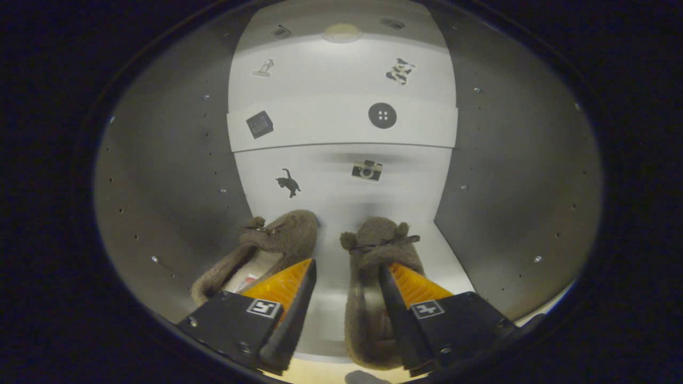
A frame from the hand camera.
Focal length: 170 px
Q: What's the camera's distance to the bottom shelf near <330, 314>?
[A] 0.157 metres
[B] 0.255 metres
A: A
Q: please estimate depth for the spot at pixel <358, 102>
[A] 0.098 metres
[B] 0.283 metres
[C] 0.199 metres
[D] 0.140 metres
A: C
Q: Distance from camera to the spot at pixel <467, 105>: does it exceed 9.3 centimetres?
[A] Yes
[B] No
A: A
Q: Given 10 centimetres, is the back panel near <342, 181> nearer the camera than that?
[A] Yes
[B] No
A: B
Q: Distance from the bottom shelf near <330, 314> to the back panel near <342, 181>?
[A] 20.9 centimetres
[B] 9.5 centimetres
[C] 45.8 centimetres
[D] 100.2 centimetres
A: A
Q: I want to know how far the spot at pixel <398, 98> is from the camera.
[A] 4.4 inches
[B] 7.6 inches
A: B
